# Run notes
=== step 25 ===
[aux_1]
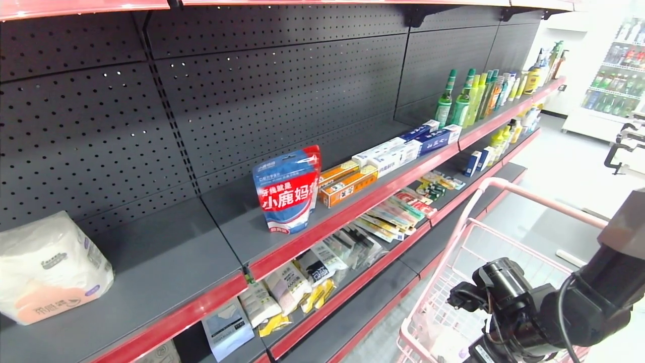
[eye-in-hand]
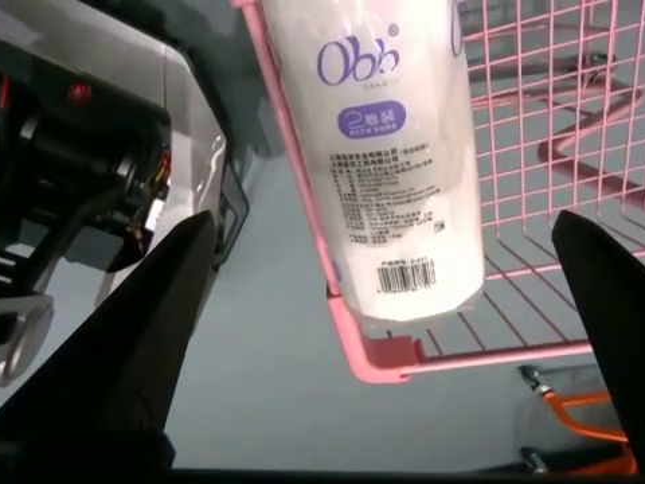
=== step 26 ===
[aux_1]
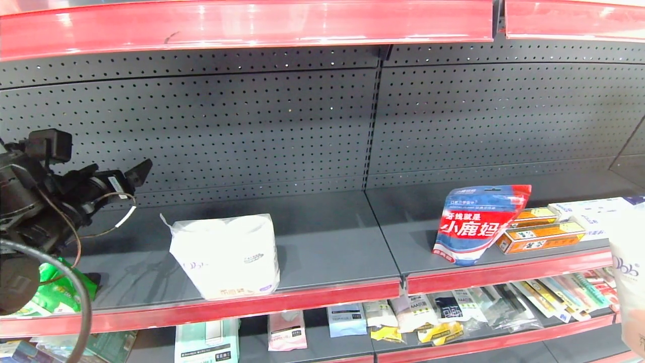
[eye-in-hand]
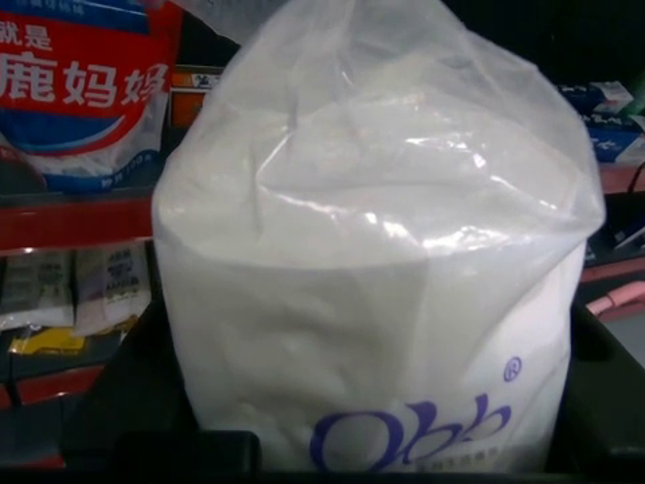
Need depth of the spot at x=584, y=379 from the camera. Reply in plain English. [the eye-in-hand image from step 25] Looks like 1.44 metres.
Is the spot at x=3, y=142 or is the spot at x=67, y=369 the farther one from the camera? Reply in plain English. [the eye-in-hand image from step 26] The more distant is the spot at x=67, y=369.
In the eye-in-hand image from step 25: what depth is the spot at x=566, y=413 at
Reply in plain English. That's 1.40 metres.
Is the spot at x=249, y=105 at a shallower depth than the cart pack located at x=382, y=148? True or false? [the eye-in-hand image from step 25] False.
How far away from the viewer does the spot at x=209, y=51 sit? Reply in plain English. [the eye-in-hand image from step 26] It's about 0.41 metres away.
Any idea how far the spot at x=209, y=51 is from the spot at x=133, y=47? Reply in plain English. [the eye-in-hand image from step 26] Looks like 0.14 metres.
